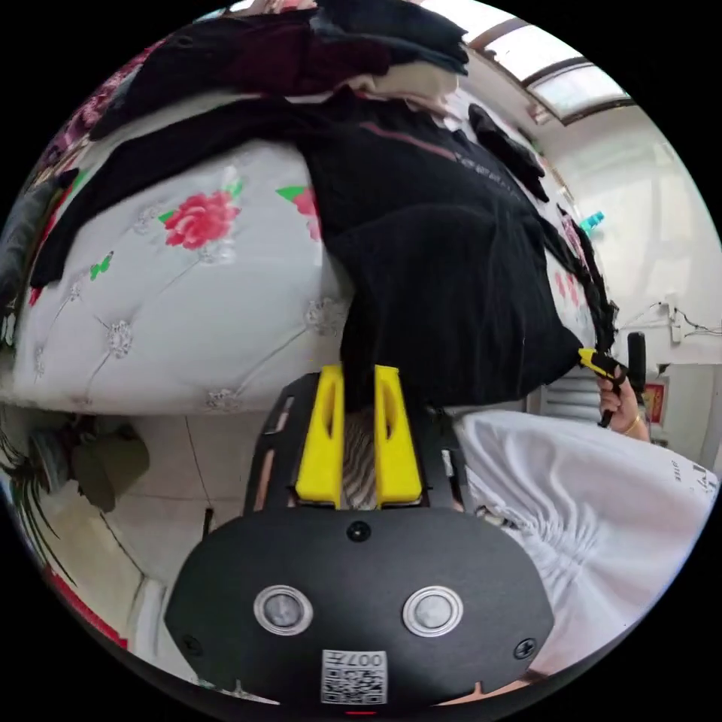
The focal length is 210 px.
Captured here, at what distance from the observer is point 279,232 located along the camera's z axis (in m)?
0.192

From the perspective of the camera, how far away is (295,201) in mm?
198

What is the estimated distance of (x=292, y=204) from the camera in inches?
7.75

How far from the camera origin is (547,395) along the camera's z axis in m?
1.442

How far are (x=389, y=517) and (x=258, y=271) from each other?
222mm

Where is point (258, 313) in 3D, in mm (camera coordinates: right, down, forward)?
(-101, -52, 184)

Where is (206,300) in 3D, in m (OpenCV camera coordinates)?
(-0.152, -0.064, 0.165)

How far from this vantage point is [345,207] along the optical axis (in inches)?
7.68

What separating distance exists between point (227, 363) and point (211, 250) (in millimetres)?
121

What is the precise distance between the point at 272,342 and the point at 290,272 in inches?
2.88

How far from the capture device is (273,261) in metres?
0.189

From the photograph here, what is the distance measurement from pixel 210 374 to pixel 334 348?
0.127 meters

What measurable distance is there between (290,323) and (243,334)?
0.047m

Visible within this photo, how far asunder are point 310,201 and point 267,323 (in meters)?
0.160

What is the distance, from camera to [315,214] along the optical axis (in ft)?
0.674

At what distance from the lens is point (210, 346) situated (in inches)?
6.66

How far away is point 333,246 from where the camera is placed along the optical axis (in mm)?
201

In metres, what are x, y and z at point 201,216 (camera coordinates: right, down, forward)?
(-0.184, -0.171, 0.160)
